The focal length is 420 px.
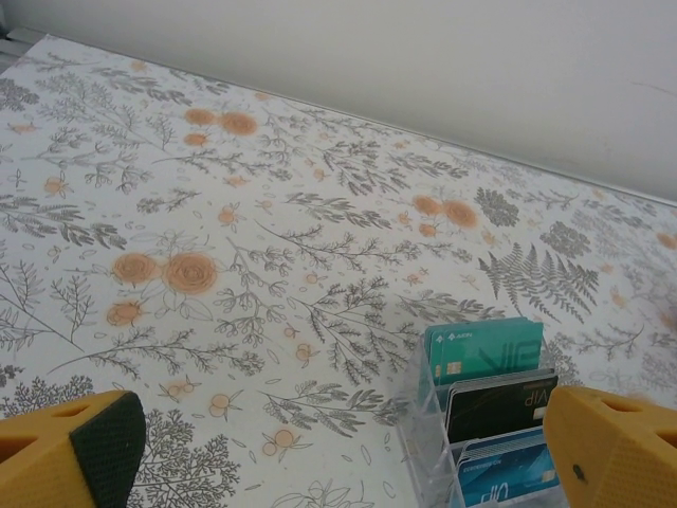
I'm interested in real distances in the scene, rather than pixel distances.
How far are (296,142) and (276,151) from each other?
0.104 ft

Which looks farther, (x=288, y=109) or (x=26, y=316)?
(x=288, y=109)

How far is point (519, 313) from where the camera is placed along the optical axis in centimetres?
39.5

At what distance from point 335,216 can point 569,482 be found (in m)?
0.336

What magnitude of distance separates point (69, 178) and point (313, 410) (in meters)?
0.277

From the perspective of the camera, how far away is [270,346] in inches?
12.05

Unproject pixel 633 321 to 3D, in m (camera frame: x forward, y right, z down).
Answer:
(0.434, 0.315, 0.070)

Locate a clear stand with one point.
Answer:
(422, 423)

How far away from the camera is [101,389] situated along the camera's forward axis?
10.12 inches

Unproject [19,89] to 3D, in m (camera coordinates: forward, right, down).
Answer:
(0.395, -0.302, -0.158)

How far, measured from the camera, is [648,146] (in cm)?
60.8

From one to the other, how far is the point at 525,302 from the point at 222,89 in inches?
15.96

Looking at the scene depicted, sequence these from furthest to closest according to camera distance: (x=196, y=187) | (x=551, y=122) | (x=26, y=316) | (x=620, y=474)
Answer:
1. (x=551, y=122)
2. (x=196, y=187)
3. (x=26, y=316)
4. (x=620, y=474)

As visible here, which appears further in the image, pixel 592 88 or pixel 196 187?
pixel 592 88

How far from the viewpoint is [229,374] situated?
0.935ft

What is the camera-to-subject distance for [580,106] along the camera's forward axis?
1.850 ft

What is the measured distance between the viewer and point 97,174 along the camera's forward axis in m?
0.359

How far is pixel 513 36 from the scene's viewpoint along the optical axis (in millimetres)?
498
